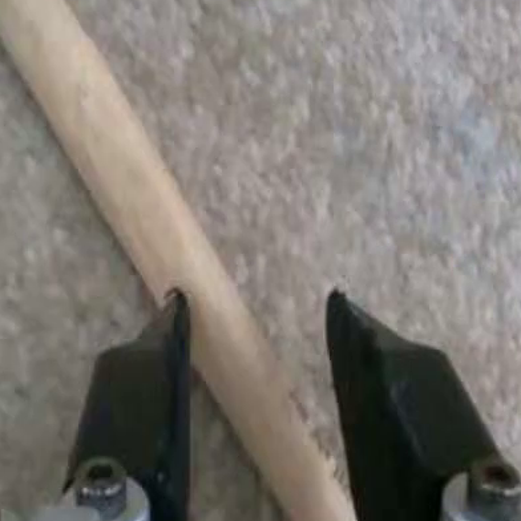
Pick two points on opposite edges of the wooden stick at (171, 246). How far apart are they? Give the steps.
True span ≈ 1.6 cm
Opposite edges: (136, 267), (201, 229)
Apparent span = √((201 − 136)² + (267 − 229)²) = 75 px
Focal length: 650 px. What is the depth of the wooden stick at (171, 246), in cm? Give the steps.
Distance = focal length × true span ÷ apparent span = 650 × 1.6 ÷ 75 = 13.9 cm
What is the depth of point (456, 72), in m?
0.20
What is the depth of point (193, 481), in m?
0.13
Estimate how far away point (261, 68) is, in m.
0.17
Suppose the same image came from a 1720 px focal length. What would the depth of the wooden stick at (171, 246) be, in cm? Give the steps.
Distance = focal length × true span ÷ apparent span = 1720 × 1.6 ÷ 75 = 36.7 cm
